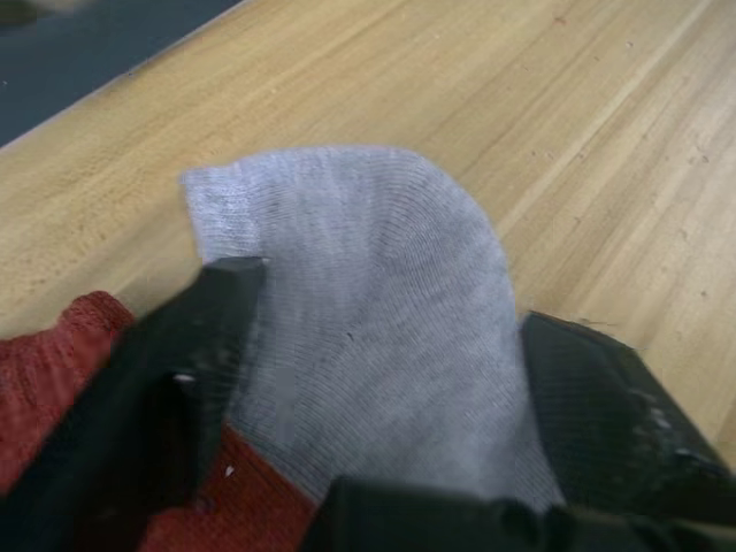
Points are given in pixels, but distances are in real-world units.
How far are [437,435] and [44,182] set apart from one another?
11.9 cm

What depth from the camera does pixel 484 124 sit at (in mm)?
146

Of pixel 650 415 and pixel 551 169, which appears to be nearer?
pixel 650 415

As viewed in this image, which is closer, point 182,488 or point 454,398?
point 182,488

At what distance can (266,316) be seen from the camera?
0.097m

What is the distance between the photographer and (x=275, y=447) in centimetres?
8.6

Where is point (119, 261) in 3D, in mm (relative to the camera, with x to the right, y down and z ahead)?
(-63, -4, 114)

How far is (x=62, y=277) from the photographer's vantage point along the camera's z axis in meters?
0.111

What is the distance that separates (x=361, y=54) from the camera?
0.152 meters

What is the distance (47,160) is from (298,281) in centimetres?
8.1

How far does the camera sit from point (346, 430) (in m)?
0.088

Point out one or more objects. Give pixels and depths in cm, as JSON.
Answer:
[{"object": "grey sock", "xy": [368, 311], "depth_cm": 9.9}]

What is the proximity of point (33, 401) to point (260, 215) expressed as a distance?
5.9cm

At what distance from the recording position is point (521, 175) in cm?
13.9

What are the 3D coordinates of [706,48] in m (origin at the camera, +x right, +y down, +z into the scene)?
(0.131, -0.088, 0.171)

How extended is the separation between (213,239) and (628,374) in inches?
3.55

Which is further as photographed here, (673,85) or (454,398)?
(673,85)

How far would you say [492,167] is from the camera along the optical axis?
13.9 cm
